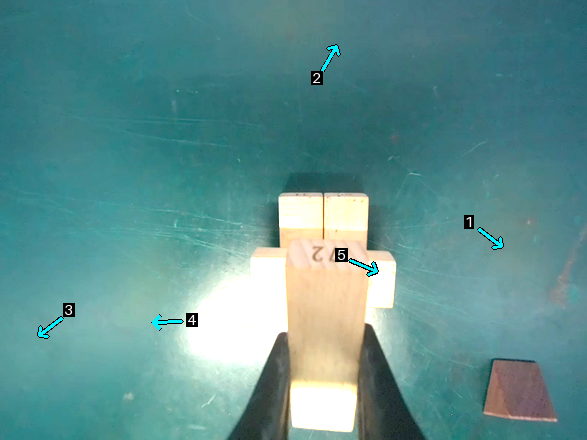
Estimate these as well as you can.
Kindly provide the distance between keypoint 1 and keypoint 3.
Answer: about 310 millimeters
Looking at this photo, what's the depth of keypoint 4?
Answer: about 178 millimeters
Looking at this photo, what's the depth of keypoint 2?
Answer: about 127 millimeters
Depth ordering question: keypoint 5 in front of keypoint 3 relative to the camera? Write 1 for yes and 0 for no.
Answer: 1
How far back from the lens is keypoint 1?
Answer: about 144 millimeters
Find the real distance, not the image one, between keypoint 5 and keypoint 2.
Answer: about 114 millimeters
